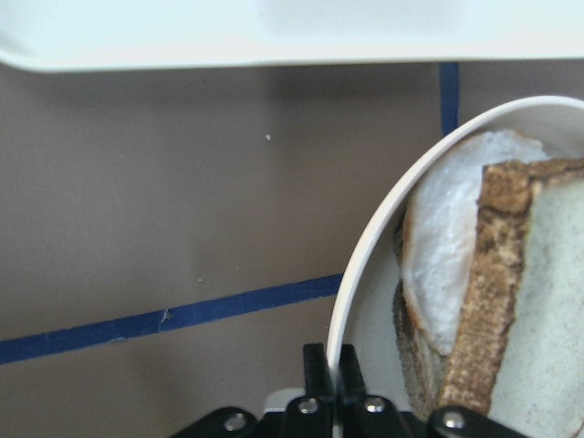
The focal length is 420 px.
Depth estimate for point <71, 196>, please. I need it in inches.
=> 6.4
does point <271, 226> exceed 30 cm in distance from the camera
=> No
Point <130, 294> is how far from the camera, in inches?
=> 6.9
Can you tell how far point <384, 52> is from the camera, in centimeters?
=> 17.8
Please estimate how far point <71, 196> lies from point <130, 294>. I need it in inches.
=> 1.8
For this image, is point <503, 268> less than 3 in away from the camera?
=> No
